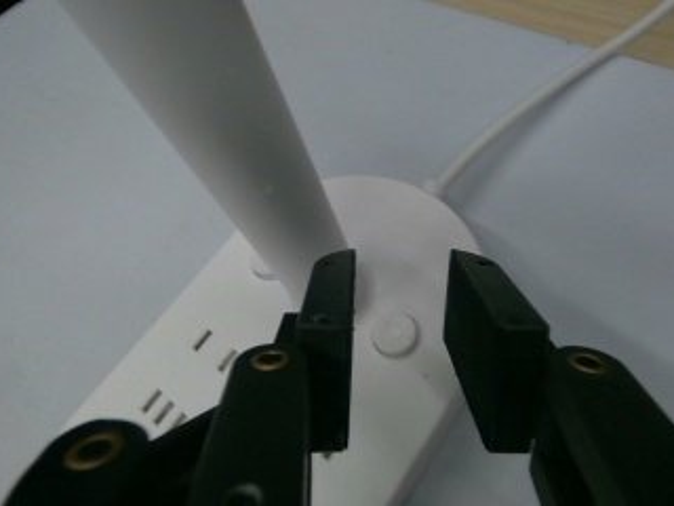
farther-by pixel (127, 216) vs pixel (487, 380): 16.2 cm
range pixel (441, 85) to pixel (451, 150): 4.3 cm
nearer of the post near (226, 135) and pixel (213, 273): the post near (226, 135)
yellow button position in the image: no yellow button in view
